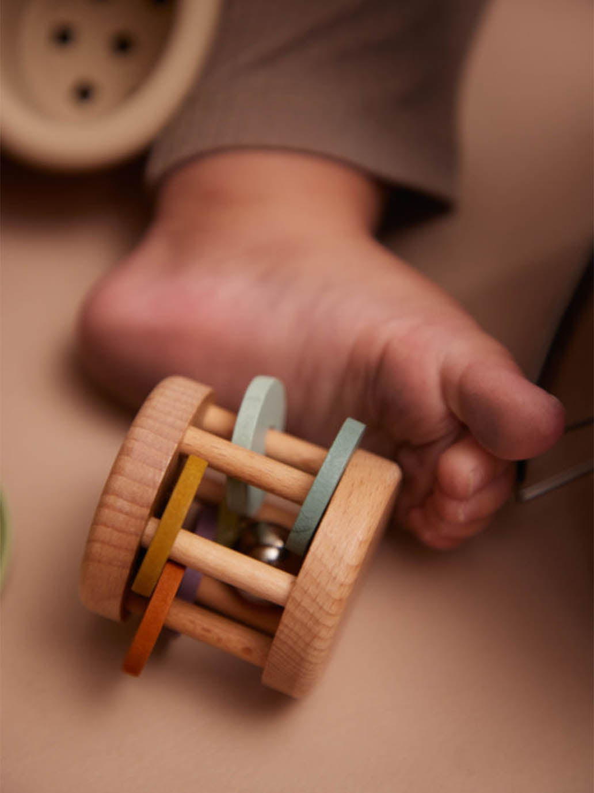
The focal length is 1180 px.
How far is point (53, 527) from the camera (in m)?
0.299
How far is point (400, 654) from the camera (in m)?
0.289
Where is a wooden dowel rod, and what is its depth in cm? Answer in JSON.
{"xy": [226, 565], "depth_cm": 24.6}
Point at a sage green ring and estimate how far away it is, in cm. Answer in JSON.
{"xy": [324, 485], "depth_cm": 24.9}
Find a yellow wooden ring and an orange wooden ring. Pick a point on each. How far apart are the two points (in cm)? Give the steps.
Yellow wooden ring: at (170, 526), depth: about 24.5 cm
Orange wooden ring: at (153, 618), depth: about 25.0 cm
Difference in the image plane: about 2.1 cm
Depth difference = 25.0 - 24.5 = 0.5 cm
Distance = sqrt(difference in the image plane^2 + depth difference^2) = sqrt(2.1^2 + 0.5^2) = 2.2 cm
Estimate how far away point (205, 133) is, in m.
0.331
